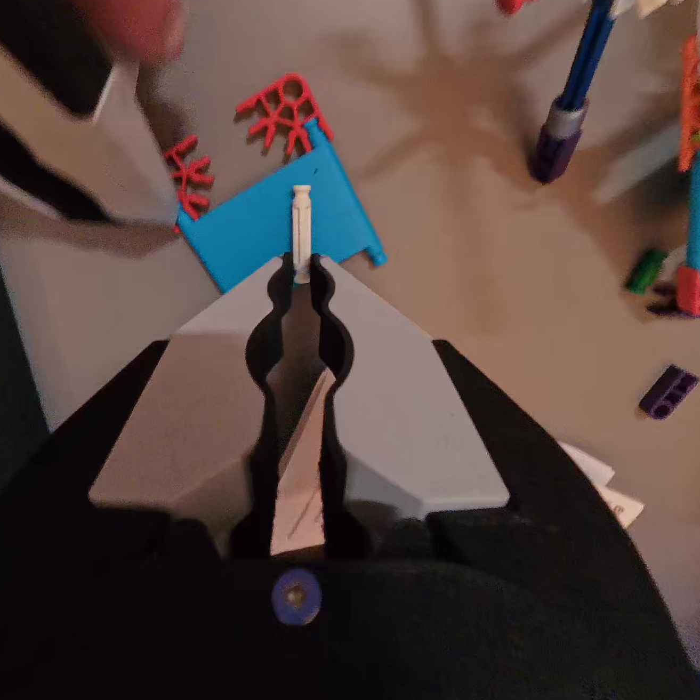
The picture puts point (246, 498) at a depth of 2.9 inches.
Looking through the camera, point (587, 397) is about 7.9 inches away.
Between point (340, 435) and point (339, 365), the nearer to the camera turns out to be point (340, 435).
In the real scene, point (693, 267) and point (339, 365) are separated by 5.1 inches, point to point.
